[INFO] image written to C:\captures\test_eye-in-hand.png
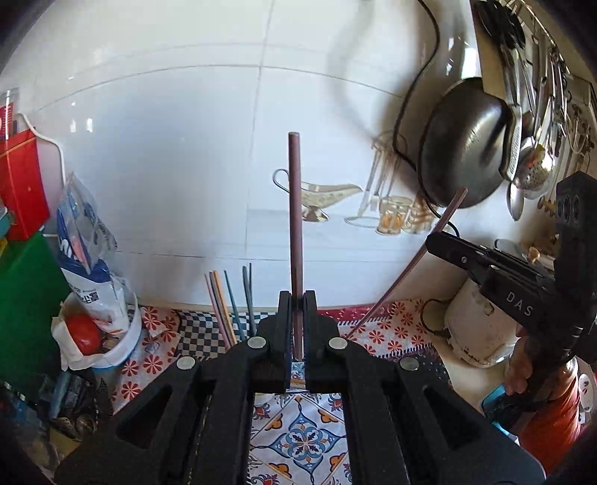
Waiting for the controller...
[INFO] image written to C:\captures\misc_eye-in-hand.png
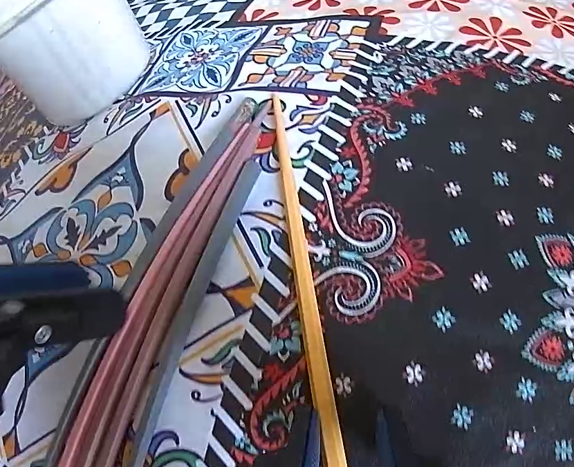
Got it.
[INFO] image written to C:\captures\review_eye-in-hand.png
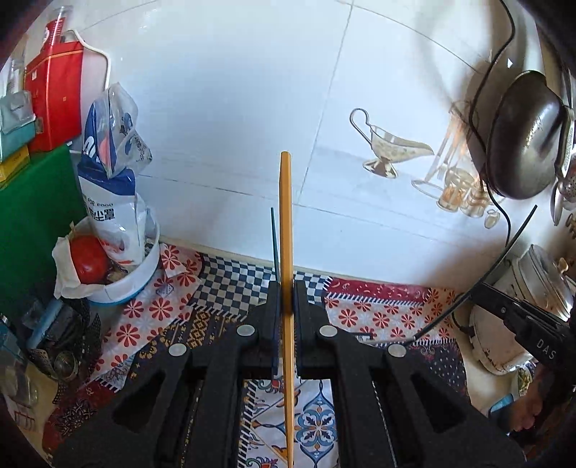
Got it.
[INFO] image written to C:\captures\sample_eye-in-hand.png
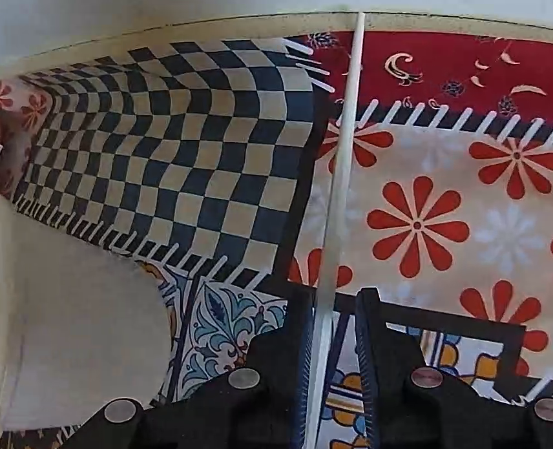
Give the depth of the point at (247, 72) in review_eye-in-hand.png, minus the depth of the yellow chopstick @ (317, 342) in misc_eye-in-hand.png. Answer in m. 0.079 meters.
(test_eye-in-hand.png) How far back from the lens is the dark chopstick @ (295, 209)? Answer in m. 0.132 meters.
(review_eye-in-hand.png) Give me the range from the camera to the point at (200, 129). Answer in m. 0.258 meters.
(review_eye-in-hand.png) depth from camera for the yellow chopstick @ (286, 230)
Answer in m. 0.124 meters.
